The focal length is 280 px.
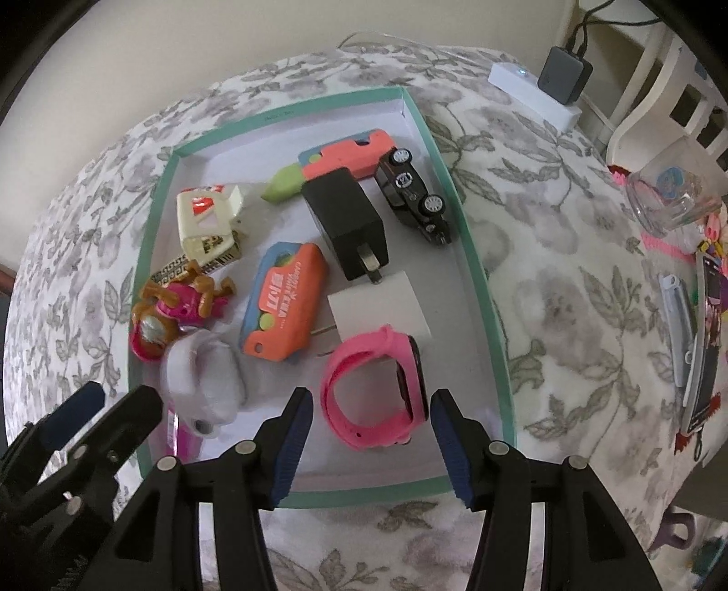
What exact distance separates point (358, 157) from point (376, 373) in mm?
145

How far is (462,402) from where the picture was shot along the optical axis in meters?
0.150

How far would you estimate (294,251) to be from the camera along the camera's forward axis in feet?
0.509

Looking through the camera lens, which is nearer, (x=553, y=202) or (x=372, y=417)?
(x=372, y=417)

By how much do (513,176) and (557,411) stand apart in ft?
0.606

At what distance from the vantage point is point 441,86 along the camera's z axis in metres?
0.225

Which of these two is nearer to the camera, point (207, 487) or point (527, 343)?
point (207, 487)

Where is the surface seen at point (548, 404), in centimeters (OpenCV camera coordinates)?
(11.5, 5.4, 14.7)

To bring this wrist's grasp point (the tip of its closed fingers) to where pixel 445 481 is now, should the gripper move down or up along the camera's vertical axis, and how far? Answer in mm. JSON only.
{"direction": "down", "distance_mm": 45}

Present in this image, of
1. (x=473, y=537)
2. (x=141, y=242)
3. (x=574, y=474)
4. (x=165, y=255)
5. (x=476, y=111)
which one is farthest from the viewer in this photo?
(x=476, y=111)

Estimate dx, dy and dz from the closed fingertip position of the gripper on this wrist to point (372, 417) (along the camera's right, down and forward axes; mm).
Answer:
(1, 18, 22)

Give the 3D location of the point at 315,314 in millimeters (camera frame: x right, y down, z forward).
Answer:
(-30, -3, 157)

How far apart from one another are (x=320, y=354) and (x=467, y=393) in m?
0.089

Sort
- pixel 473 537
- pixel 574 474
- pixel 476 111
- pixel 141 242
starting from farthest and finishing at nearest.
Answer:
pixel 476 111 > pixel 141 242 > pixel 473 537 > pixel 574 474

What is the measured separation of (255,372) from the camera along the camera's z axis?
162mm

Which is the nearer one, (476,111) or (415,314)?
(415,314)

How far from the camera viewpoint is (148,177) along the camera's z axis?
0.749 feet

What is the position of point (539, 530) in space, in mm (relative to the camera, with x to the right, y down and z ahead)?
(116, 143, 123)

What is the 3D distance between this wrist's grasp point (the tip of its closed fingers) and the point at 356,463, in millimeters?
49

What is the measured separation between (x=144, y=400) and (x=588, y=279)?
0.914 ft

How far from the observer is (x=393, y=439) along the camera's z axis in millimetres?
134

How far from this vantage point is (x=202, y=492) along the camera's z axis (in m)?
0.062

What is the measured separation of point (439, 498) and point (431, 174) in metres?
0.215

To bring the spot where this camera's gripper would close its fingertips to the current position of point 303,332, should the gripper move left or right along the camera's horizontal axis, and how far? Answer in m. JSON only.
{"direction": "left", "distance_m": 0.036}

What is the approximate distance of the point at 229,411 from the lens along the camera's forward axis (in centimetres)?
12.5

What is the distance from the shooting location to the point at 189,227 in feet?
0.457

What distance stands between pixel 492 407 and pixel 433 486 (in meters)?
0.057
